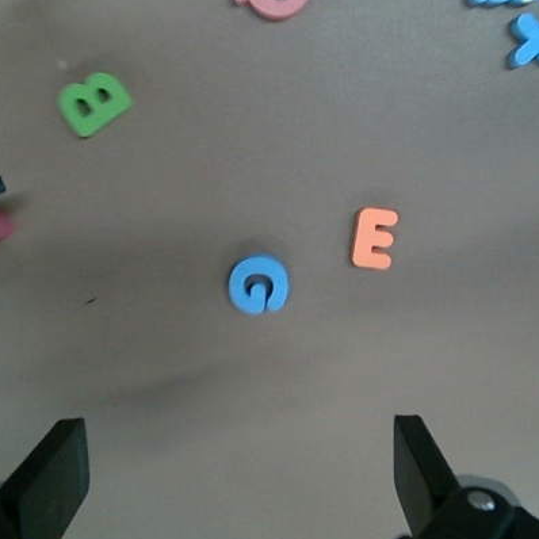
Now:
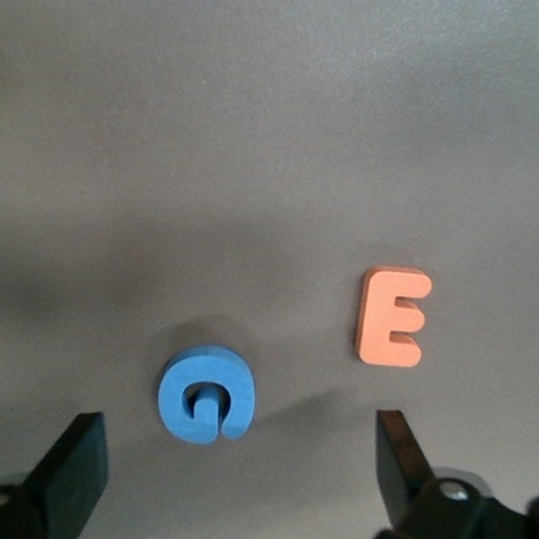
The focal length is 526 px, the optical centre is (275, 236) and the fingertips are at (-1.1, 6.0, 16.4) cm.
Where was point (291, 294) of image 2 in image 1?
[312, 223]
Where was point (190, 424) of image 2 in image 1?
[248, 300]
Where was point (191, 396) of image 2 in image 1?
[249, 284]
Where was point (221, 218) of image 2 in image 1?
[270, 174]
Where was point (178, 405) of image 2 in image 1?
[241, 289]
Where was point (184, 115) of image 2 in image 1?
[252, 112]
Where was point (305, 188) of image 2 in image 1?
[322, 157]
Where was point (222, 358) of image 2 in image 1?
[269, 259]
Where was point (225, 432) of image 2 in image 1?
[269, 306]
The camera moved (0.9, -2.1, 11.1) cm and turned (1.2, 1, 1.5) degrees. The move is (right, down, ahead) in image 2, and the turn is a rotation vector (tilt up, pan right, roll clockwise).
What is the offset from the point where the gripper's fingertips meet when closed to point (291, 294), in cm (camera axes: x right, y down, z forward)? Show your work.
Match in image 1: (312, 223)
Lens distortion: small
With the camera's turn undone = (312, 223) rotated by (-1.2, -1, -1.5) degrees = (303, 233)
Parallax in y = 233 - 294 = -61 px
Pixels from centre = 233 - 236 = -3 px
Depth = (focal length × move down - pixels from centre × move ahead) / parallax = (526 × (-2.1) - (-3) × 11.1) / (-61) = (-1104.6 - (-33.3)) / (-61) = -1071.3 / (-61) = 17.6 cm
Right of the camera = (x - centre x) × depth / focal length = (291 - 275) × 17.6 / 526 = 0.5 cm
Down from the camera = (y - centre y) × depth / focal length = (294 - 236) × 17.6 / 526 = 1.9 cm
From the fingertips = (right, down, depth) - fingertips = (0.5, 1.9, 17.6) - (-1.1, 6.0, 16.4) = (1.6, -4.1, 1.2) cm
Between the fingers? no
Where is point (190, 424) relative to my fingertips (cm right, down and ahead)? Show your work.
Match in image 1: (248, 300)
Lens distortion: small
With the camera's turn undone = (248, 300) rotated by (-1.2, -1, -1.5) degrees = (241, 312)
Parallax in y = 312 - 424 = -112 px
Pixels from centre = 312 - 236 = 76 px
Depth = (focal length × move down - pixels from centre × move ahead) / parallax = (526 × (-2.1) - 76 × 11.1) / (-112) = (-1104.6 - 843.6) / (-112) = -1948.2 / (-112) = 17.4 cm
Right of the camera = (x - centre x) × depth / focal length = (190 - 275) × 17.4 / 526 = -2.8 cm
Down from the camera = (y - centre y) × depth / focal length = (424 - 236) × 17.4 / 526 = 6.2 cm
From the fingertips = (right, down, depth) - fingertips = (-2.8, 6.2, 17.4) - (-1.1, 6.0, 16.4) = (-1.7, 0.2, 1.0) cm
Between the fingers? maybe
